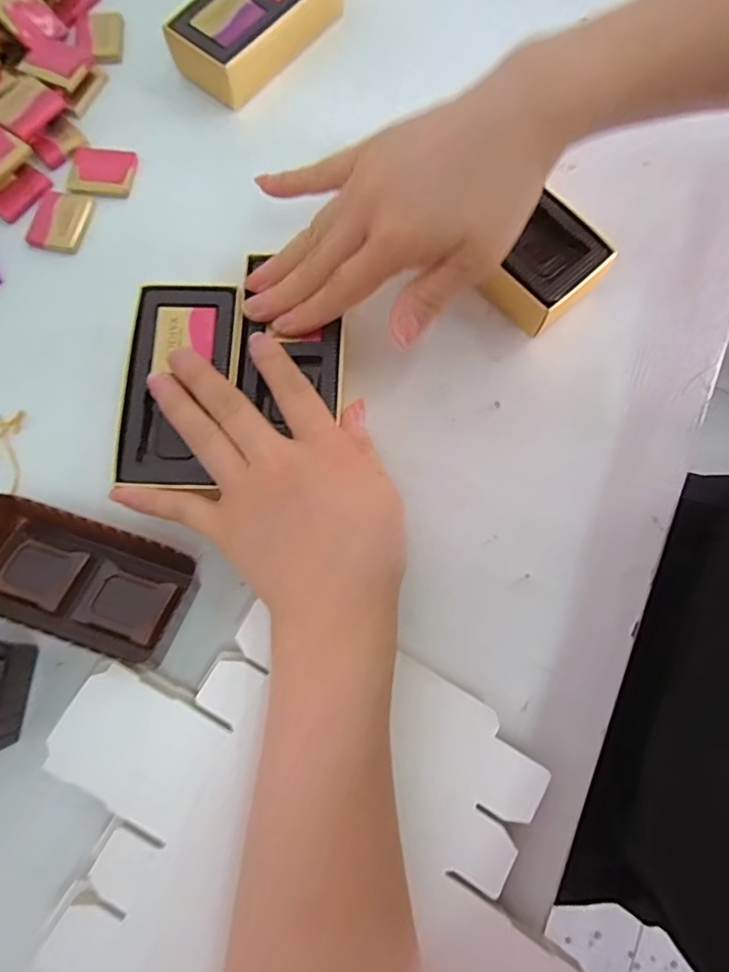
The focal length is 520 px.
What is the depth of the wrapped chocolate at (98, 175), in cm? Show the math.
Opposite edges: (70, 168), (135, 176)
True size ≈ 4.2 cm
Apparent size = sqrt((135 - 70)^2 + (176 - 168)^2) = 65 px
Depth = focal length * true size / apparent size = 520 * 4.2 / 65 = 33.6 cm
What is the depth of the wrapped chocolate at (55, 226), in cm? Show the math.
Opposite edges: (70, 192), (50, 252)
True size ≈ 4.0 cm
Apparent size = sqrt((70 - 50)^2 + (252 - 192)^2) = 63 px
Depth = focal length * true size / apparent size = 520 * 4.0 / 63 = 33.0 cm
